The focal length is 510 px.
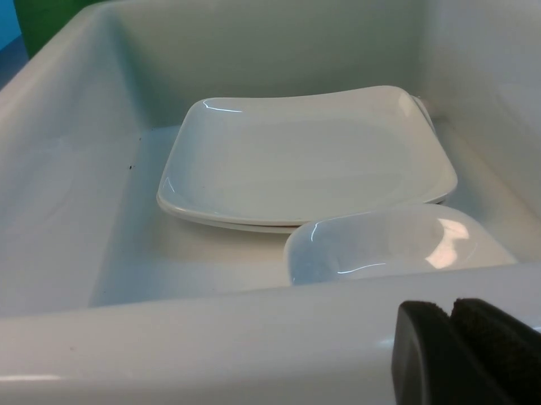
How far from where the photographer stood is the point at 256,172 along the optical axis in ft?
1.551

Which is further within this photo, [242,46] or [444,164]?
[242,46]

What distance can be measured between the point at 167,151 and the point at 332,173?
19.0 cm

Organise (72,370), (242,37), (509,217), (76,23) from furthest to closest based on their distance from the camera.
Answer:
1. (242,37)
2. (76,23)
3. (509,217)
4. (72,370)

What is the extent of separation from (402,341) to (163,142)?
0.488 metres

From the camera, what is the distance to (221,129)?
1.767ft

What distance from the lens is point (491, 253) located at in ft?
1.008

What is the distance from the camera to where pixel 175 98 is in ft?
1.925

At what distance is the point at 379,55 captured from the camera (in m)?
0.576

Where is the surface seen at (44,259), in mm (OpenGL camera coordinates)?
(-145, -37, -320)

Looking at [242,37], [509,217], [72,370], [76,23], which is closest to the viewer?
[72,370]

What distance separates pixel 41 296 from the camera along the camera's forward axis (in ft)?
1.014

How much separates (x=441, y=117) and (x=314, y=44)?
0.157 metres

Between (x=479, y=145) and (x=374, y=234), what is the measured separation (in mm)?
189

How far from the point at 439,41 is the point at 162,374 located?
50.1 centimetres

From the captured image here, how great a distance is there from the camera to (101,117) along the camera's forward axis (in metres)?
0.468

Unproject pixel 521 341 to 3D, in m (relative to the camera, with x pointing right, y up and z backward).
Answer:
(0.045, -0.025, -0.094)

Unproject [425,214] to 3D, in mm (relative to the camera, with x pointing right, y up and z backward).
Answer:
(103, -8, -348)

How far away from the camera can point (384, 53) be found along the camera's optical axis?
1.886 ft

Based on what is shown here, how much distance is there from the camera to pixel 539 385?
0.087 metres

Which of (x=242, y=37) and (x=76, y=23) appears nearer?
(x=76, y=23)

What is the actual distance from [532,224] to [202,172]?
0.273 metres
